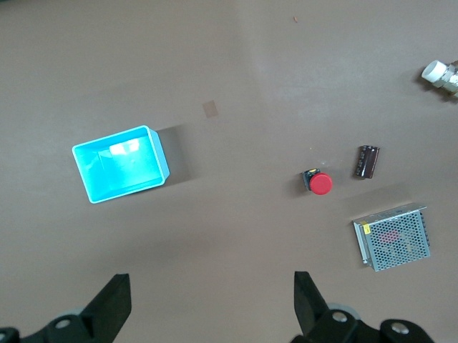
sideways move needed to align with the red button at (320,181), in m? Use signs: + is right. 0.163
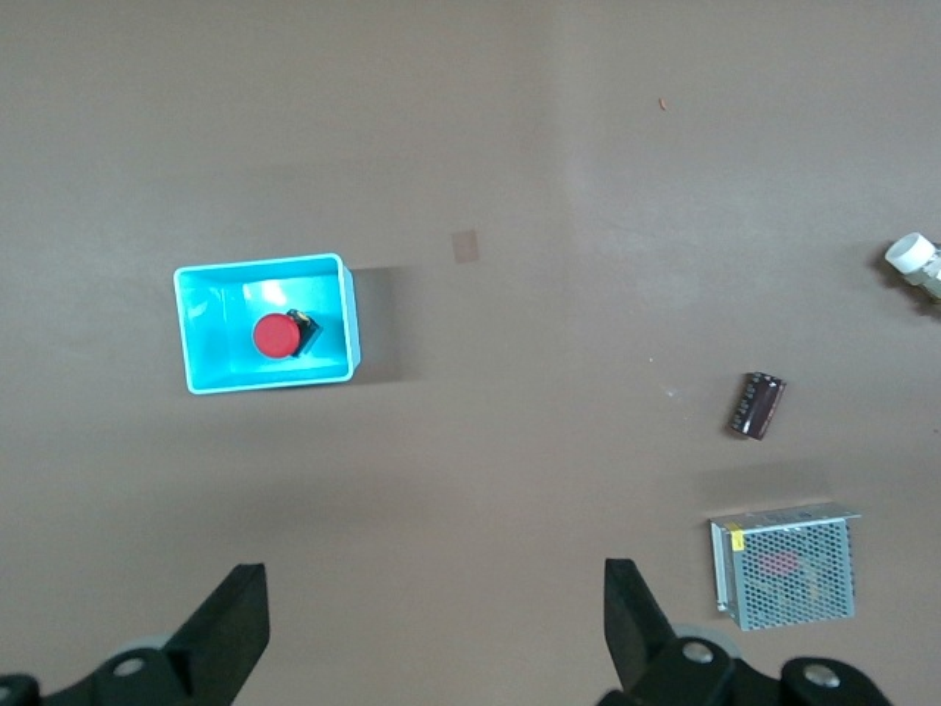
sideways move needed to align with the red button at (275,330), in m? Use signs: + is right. -0.156
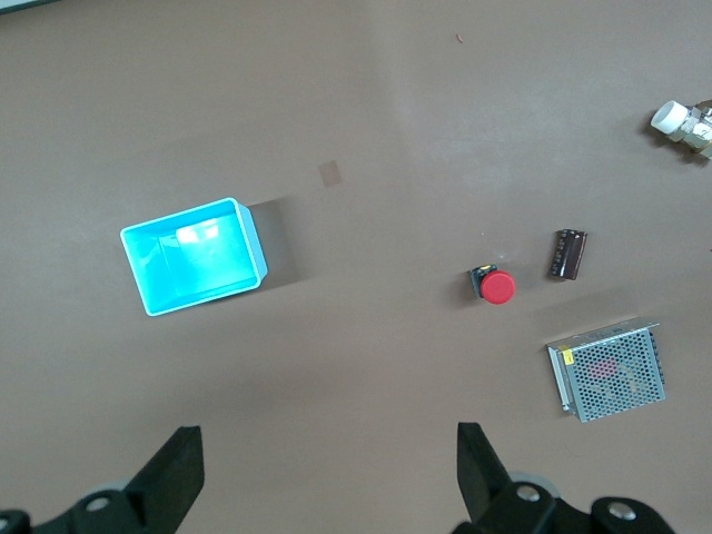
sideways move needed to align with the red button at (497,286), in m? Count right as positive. 0.167
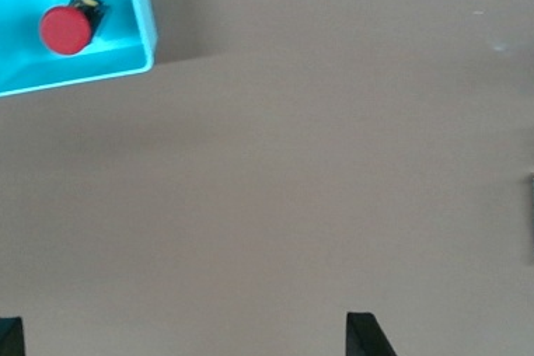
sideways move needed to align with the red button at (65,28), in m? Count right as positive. -0.110
